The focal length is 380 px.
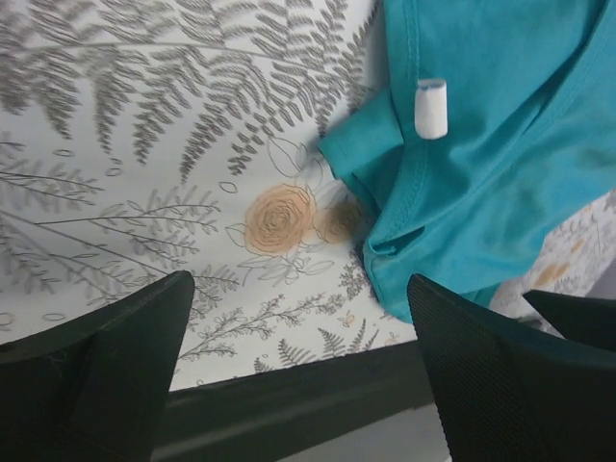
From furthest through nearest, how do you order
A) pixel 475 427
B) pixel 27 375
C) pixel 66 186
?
pixel 66 186, pixel 475 427, pixel 27 375

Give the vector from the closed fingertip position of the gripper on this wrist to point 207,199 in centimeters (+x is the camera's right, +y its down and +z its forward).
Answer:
(-3.9, -3.3, 1.4)

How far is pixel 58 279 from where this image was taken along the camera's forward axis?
5.80 inches

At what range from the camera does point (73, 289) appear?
15.3cm

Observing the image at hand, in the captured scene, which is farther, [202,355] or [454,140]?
[202,355]

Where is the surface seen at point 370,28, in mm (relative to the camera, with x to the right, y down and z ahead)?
(30, -88, 160)

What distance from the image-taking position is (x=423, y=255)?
0.781 feet

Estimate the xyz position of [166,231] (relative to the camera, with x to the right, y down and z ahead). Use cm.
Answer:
(-5.7, -0.1, 16.1)

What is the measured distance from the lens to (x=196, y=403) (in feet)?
0.77

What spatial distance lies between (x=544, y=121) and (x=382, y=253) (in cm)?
9.5

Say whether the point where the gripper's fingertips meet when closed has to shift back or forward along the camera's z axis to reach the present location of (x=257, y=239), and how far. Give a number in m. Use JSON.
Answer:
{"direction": "forward", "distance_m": 0.040}

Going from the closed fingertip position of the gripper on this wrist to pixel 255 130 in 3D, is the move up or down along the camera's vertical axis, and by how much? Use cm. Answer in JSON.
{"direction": "up", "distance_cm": 6.1}

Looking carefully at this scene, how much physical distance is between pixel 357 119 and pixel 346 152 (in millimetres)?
16

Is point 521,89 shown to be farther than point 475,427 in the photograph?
Yes

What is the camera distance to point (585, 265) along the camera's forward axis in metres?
0.52

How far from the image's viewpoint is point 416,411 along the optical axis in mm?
466

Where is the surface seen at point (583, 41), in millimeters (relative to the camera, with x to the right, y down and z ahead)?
(115, -78, 151)

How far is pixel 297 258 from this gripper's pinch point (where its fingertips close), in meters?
0.06

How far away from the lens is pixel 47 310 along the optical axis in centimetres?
15.2

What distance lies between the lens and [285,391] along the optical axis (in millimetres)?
279

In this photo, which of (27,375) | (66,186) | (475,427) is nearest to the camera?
(27,375)

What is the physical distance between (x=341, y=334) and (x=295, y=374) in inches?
1.74

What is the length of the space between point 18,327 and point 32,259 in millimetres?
33

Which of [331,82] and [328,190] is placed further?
[328,190]

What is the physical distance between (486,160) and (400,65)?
5.7 centimetres

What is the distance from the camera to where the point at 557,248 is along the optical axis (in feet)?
1.39

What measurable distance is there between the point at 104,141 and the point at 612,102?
222 mm
